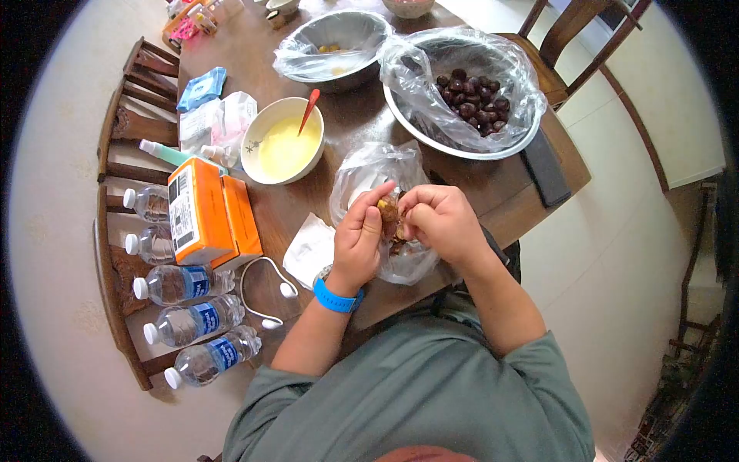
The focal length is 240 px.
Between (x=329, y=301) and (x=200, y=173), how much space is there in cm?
29.2

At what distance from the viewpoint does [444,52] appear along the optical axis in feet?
1.066

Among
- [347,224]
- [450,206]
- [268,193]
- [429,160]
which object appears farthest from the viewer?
[268,193]

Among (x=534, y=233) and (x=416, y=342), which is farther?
(x=534, y=233)

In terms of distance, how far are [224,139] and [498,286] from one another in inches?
21.10

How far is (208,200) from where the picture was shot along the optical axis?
1.016 feet

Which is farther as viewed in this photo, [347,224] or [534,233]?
[534,233]

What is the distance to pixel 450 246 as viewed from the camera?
0.247 metres

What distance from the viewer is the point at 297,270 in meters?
0.402

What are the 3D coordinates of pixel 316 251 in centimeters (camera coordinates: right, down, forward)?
(-9.5, 4.1, 40.0)

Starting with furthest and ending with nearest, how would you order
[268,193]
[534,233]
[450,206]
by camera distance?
[534,233] > [268,193] > [450,206]

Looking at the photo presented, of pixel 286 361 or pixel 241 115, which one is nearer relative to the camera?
pixel 286 361

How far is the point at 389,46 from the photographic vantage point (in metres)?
0.267

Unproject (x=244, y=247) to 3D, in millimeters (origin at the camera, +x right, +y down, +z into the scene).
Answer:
(-218, 32, 362)

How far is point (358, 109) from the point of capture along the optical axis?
1.385ft

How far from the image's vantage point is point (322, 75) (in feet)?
1.194

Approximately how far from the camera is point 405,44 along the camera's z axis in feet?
0.862

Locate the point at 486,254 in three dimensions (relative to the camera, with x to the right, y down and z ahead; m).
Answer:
(0.135, 0.030, 0.253)

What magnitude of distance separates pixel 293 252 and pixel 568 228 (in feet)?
5.008

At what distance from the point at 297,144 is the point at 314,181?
0.255 ft

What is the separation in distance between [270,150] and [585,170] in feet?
2.097

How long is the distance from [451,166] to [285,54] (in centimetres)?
37.2

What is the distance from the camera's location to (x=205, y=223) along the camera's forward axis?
0.288 m
